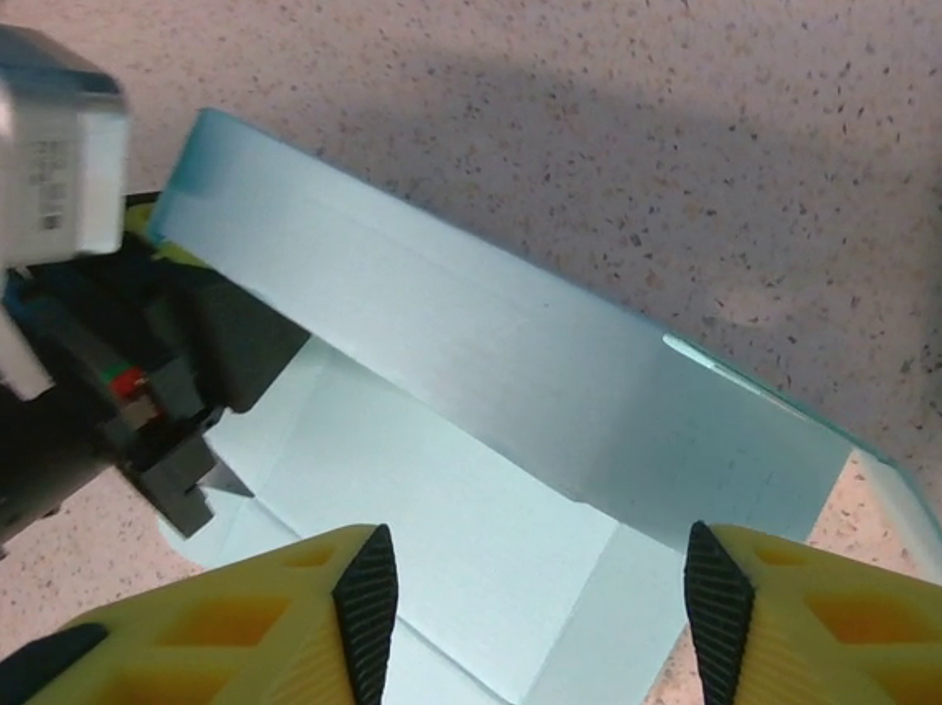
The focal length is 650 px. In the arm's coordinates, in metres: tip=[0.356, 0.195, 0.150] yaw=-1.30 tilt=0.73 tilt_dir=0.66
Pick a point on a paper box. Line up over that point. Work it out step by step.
Paper box: pixel (541, 441)
Spot straight below the gripper: (604, 525)
Error right in the picture ≈ -0.012 m
Error up in the picture ≈ 0.017 m
Picture right, in the arm's axes = (cos(yaw), sin(yaw)) = (cos(-1.30), sin(-1.30)) = (0.267, -0.964)
Picture up, in the arm's axes = (-sin(yaw), cos(yaw)) = (0.964, 0.267)
Move = error right * picture right + error up * picture up = -0.012 * (0.267, -0.964) + 0.017 * (0.964, 0.267) = (0.013, 0.016) m
Goal = tip + move = (0.356, 0.195) + (0.013, 0.016) = (0.369, 0.211) m
Distance to move = sqrt(0.013^2 + 0.016^2) = 0.021 m
Already lined up (within 0.02 m)? 0.021 >= 0.02, so no
